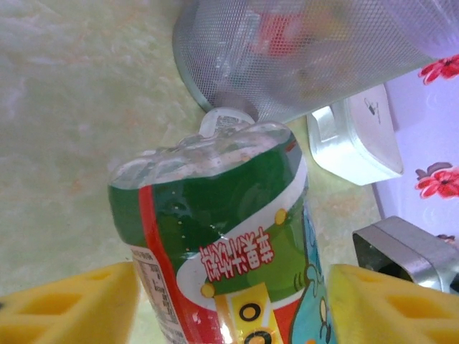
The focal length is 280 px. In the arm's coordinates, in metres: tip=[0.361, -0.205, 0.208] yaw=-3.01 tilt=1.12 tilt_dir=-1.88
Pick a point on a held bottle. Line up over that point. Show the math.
Held bottle: at (222, 236)
Spot straight below the gripper: (232, 259)
Gap right in the image ≈ -0.015 m
Gap up in the image ≈ 0.004 m
Image right, in the arm's axes = (cos(yaw), sin(yaw)) = (cos(-3.01), sin(-3.01)) = (-0.991, -0.131)
Image up, in the arm's axes = (-sin(yaw), cos(yaw)) = (0.131, -0.991)
Move = gap right × image right + gap up × image up = -0.015 × (-0.991, -0.131) + 0.004 × (0.131, -0.991) = (0.015, -0.002) m
New position = tip + move = (0.361, -0.205) + (0.015, -0.002) = (0.376, -0.207) m
Length of the move = √(0.015² + (-0.002)²) = 0.015 m
Lined up before moving (within 0.02 m)? 0.015 < 0.02, so yes
